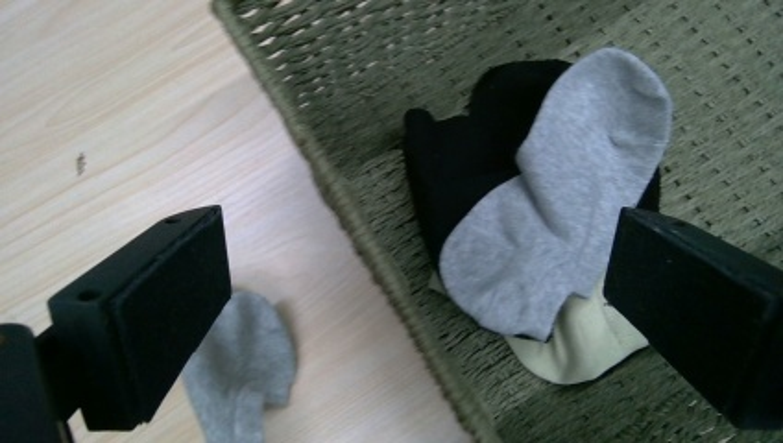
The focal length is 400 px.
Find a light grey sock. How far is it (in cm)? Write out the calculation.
Pixel: (529, 244)
Opposite edges: (480, 321), (652, 72)
Apparent span = √((652 - 480)² + (321 - 72)²) = 303 px
Real span ≈ 14.0 cm
Distance = focal length · real span / apparent span = 400 · 14.0 / 303 = 18.5 cm
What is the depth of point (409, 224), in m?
0.246
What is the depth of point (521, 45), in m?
0.268
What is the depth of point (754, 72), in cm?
25.8
